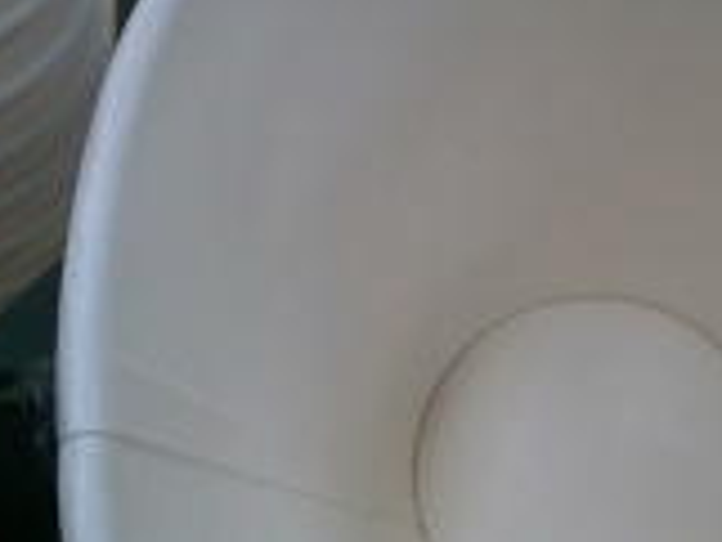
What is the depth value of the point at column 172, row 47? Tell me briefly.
The point at column 172, row 47 sits about 0.079m away.
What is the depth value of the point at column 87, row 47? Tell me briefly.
The point at column 87, row 47 sits about 0.196m away.
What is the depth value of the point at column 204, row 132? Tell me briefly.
The point at column 204, row 132 sits about 0.084m away.
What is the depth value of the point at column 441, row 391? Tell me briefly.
The point at column 441, row 391 sits about 0.161m away.
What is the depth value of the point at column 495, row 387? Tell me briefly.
The point at column 495, row 387 sits about 0.160m away.
